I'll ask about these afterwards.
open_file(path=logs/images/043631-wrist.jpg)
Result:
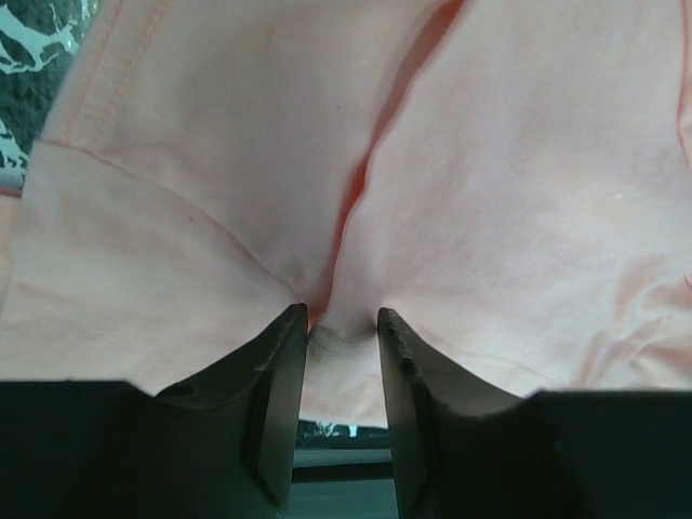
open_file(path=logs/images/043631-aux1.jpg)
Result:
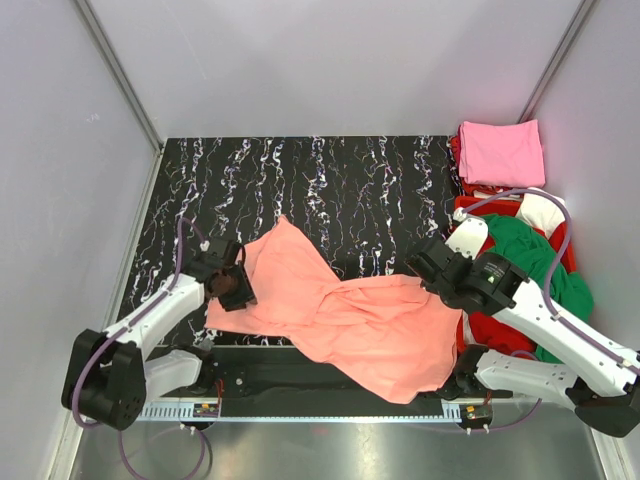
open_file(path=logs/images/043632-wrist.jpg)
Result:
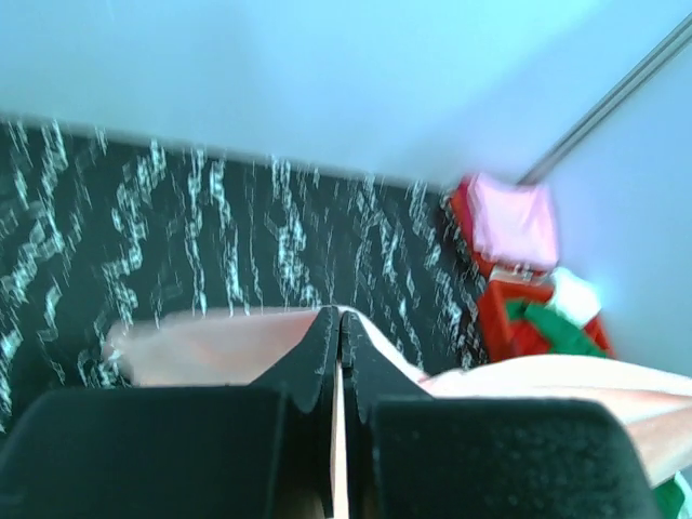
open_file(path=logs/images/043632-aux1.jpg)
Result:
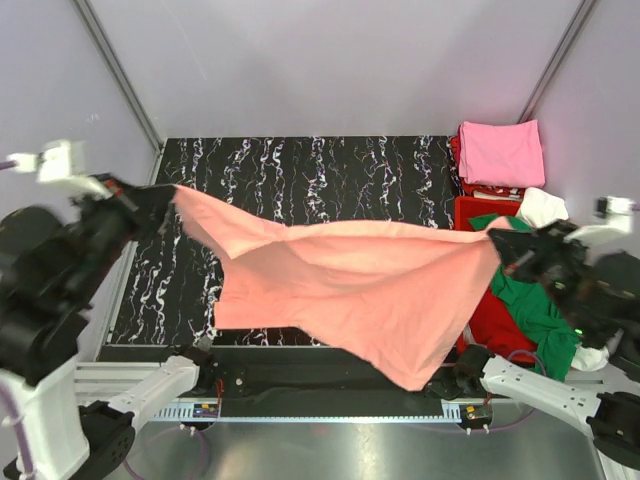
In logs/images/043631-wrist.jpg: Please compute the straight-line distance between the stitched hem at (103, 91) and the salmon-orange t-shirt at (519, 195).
13.5 cm
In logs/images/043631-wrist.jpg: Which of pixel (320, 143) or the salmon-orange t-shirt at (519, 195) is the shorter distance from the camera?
Pixel (320, 143)
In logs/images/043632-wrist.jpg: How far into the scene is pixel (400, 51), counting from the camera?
71.9 cm
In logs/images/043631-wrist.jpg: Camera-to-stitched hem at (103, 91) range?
10.8 cm
